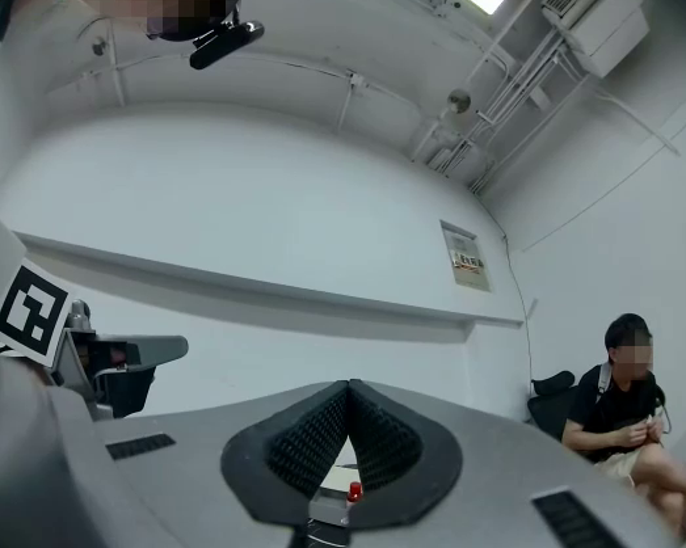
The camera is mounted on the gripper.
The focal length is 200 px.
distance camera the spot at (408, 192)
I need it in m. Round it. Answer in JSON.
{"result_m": 1.46}

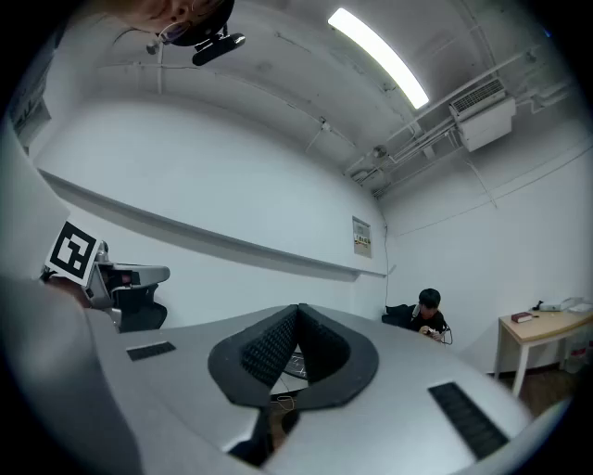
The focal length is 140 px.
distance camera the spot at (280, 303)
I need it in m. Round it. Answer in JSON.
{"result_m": 1.23}

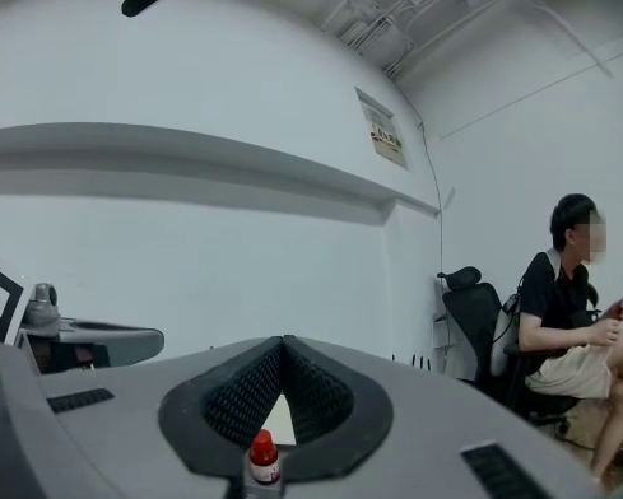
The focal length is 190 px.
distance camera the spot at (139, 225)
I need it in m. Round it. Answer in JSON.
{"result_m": 0.43}

